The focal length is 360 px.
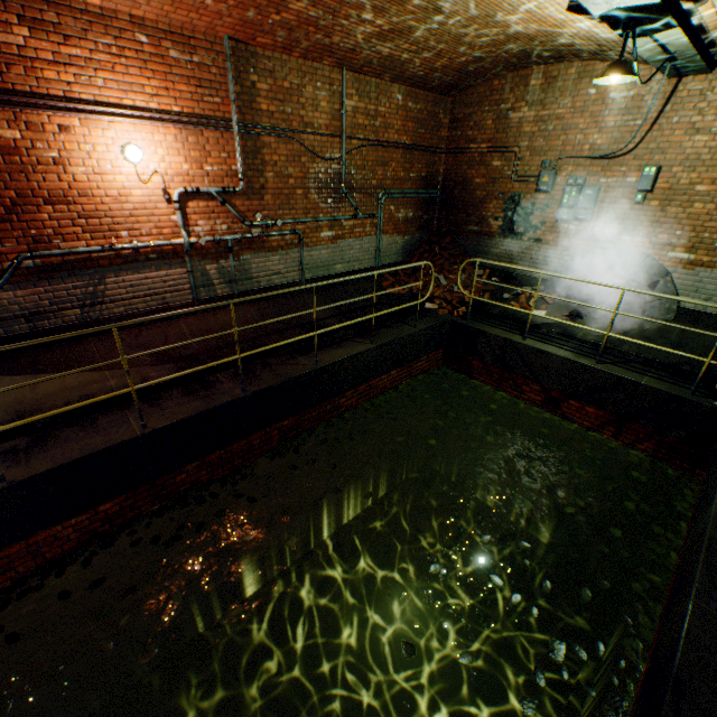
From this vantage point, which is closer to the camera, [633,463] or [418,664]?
[633,463]

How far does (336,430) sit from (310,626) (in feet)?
12.1

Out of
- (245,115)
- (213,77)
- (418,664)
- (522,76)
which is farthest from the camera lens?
(522,76)

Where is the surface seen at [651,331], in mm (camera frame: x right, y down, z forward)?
(5481, -514, 6707)

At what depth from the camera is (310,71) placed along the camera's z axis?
6.27m

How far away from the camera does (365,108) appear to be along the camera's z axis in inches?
286

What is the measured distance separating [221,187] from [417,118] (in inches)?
201

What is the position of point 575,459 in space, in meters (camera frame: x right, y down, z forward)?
(4.07, 1.90, 6.73)

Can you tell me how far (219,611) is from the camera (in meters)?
6.23

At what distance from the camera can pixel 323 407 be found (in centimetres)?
620

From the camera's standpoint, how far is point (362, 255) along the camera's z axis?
339 inches

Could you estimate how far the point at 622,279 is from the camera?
7.22 m

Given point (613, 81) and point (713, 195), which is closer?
point (613, 81)

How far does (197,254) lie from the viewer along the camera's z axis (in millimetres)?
6066

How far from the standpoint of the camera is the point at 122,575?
470 centimetres

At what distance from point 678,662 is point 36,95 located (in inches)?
313

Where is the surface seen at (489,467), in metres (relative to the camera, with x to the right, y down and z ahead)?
(3.02, 2.53, 8.29)

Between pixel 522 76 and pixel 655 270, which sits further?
pixel 522 76

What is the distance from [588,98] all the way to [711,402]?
5.86 metres

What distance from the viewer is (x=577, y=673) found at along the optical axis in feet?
19.4

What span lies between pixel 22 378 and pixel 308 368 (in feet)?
12.1

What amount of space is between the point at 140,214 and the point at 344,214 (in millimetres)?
3987

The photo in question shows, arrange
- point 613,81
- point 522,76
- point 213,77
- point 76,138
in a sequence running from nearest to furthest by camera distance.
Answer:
point 613,81 → point 76,138 → point 213,77 → point 522,76
